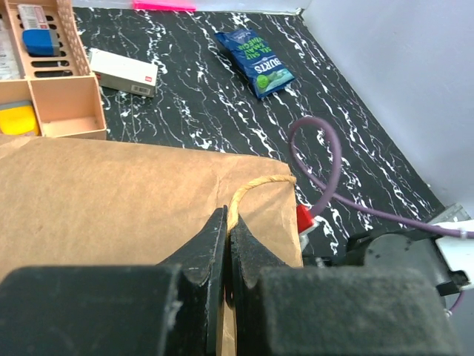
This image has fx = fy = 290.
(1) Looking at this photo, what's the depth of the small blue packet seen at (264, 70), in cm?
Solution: 66.7 centimeters
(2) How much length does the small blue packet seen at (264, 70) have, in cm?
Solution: 17.4 centimeters
